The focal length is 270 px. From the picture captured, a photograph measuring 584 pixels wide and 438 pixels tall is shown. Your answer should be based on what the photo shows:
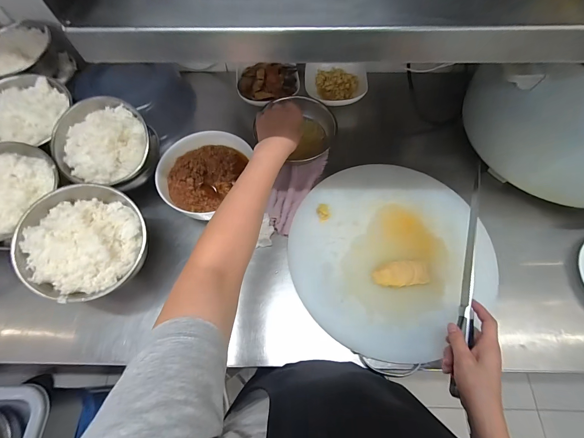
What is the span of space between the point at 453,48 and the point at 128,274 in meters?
0.706

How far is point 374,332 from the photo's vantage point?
1.445 feet

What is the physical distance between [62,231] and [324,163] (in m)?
0.476

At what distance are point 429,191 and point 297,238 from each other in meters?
0.277

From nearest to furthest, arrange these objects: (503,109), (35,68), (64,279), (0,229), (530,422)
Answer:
(64,279) → (0,229) → (503,109) → (35,68) → (530,422)

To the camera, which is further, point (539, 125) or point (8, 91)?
point (8, 91)

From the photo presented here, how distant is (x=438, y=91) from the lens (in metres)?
0.671

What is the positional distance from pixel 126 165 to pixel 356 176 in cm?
44.1

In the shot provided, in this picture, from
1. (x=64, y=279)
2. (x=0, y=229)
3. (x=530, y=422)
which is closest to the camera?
(x=64, y=279)

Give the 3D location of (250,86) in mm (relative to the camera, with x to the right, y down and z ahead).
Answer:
(-100, -321, 655)

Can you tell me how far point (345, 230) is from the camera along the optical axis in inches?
20.10

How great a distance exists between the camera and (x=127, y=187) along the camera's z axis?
0.529m

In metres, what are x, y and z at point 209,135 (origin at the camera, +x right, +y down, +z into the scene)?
(-0.170, -0.172, 0.561)

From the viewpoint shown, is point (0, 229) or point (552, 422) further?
point (552, 422)

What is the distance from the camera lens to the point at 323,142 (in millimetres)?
602

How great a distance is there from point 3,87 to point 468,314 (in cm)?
90.6

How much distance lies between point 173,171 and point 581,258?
2.576 feet

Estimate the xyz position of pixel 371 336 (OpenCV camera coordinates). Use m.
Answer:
(0.131, 0.191, 0.439)

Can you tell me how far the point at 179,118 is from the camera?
66.1cm

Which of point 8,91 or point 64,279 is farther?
point 8,91

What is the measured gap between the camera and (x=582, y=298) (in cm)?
46.2

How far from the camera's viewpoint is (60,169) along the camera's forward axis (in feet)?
1.557

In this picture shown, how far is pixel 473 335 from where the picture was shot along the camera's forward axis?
380 millimetres
